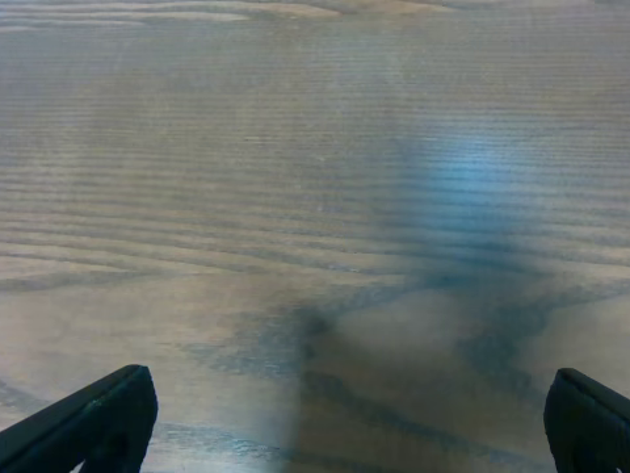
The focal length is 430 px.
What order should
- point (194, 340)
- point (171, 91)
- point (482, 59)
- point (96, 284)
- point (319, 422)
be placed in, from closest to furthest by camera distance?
1. point (319, 422)
2. point (194, 340)
3. point (96, 284)
4. point (482, 59)
5. point (171, 91)

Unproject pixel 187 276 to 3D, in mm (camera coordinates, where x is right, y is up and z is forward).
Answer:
(-61, -19, 210)

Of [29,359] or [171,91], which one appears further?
[171,91]

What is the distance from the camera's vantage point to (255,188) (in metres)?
0.227

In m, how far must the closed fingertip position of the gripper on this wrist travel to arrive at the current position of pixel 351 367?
0.088

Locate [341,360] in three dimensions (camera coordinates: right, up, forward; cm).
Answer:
(1.2, -5.3, 18.2)

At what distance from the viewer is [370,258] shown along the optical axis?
200 millimetres

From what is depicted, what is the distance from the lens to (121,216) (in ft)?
0.761

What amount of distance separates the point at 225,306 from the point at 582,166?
188 mm

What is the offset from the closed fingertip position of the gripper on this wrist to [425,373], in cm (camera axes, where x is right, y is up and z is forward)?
(4.0, -2.3, 7.9)

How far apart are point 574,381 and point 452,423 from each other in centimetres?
9.5

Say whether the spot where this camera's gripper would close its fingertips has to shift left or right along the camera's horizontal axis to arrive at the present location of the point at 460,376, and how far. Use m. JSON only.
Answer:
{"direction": "right", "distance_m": 0.054}

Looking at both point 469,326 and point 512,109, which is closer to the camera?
point 469,326

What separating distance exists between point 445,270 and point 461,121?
0.285 feet

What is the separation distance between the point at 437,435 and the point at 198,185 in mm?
167

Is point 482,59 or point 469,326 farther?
point 482,59

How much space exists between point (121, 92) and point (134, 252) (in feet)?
0.375

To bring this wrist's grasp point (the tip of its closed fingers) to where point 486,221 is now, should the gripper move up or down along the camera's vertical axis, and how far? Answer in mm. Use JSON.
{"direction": "up", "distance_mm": 41}

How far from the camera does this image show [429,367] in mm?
175

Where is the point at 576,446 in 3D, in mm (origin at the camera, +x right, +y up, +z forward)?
(51, -41, 79)

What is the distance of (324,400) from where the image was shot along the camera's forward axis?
0.176 m

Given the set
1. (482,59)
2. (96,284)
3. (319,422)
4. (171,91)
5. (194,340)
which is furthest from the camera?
(171,91)

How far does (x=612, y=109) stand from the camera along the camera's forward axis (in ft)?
0.703

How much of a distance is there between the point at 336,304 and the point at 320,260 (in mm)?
23

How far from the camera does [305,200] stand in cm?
21.9

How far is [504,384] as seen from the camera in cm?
16.7

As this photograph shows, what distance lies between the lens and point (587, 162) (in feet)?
0.667
